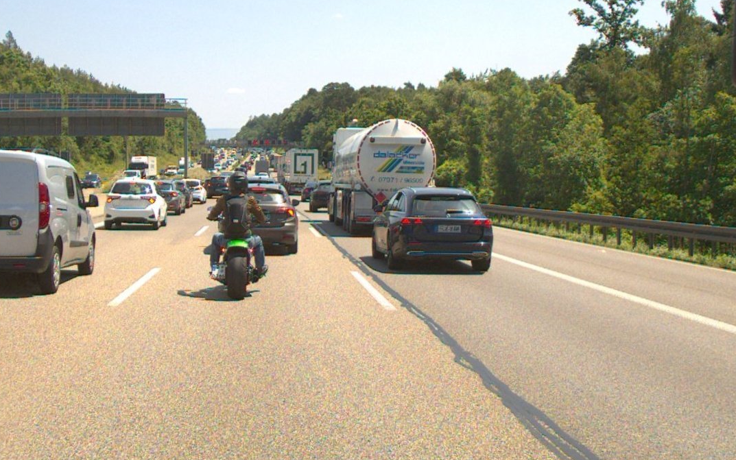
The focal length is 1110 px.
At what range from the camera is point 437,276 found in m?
18.8

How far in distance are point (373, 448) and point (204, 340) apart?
452 cm

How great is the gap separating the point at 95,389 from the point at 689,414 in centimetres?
423

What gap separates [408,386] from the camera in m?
8.59

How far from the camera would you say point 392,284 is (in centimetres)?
1743

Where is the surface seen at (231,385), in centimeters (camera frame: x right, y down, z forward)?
(-105, 114, 853)

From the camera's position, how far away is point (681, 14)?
7992 centimetres

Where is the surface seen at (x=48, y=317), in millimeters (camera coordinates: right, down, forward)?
(-3616, 949, 12363)

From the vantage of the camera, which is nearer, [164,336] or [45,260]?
[164,336]

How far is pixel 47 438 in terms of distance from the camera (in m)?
6.57

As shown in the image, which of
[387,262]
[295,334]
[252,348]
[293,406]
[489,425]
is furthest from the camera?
[387,262]

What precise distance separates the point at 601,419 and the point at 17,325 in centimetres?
672

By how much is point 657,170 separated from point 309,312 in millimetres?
55105

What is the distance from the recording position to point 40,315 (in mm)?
12378

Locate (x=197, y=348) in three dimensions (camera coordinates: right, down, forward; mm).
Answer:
(-1584, 1047, 10245)

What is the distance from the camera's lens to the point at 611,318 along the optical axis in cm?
1330

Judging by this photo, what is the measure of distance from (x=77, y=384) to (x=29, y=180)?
646 cm

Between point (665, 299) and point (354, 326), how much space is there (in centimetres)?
562

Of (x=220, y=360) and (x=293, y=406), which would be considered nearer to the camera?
(x=293, y=406)

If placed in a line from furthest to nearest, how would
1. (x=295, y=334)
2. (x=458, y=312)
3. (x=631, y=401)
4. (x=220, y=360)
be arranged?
(x=458, y=312) → (x=295, y=334) → (x=220, y=360) → (x=631, y=401)

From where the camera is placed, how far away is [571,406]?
792 cm

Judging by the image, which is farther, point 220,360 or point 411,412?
point 220,360

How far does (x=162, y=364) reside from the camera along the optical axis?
30.4 feet
